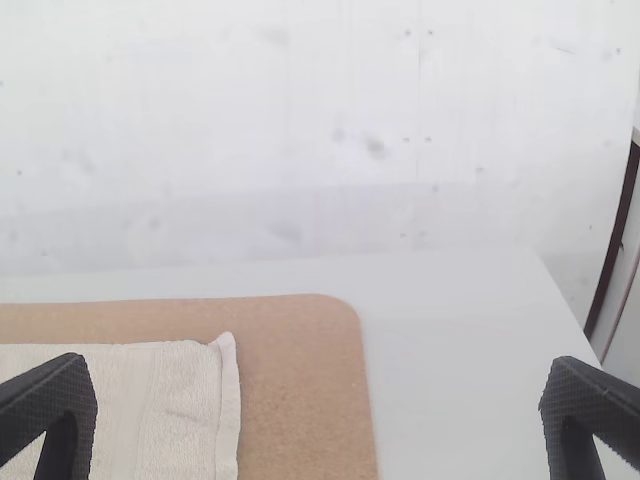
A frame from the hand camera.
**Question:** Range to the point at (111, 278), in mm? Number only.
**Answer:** 493

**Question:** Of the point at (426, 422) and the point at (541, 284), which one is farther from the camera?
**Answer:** point at (541, 284)

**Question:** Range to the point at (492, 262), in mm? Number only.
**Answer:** 489

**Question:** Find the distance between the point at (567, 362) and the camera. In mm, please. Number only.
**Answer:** 91

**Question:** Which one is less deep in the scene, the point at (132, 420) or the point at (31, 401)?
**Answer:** point at (31, 401)

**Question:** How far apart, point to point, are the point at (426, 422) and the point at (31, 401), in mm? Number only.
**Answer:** 305

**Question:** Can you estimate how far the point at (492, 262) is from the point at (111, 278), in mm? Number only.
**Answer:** 359

